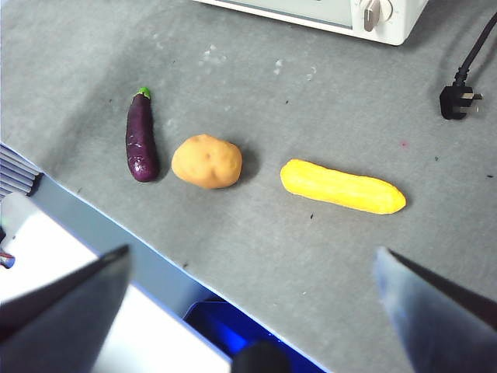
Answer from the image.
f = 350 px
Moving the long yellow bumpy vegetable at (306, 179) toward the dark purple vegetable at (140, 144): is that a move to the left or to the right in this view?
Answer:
Left.
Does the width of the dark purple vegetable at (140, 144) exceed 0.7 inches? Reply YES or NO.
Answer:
YES.
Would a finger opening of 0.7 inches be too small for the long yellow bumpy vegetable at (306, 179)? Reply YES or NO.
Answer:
YES.
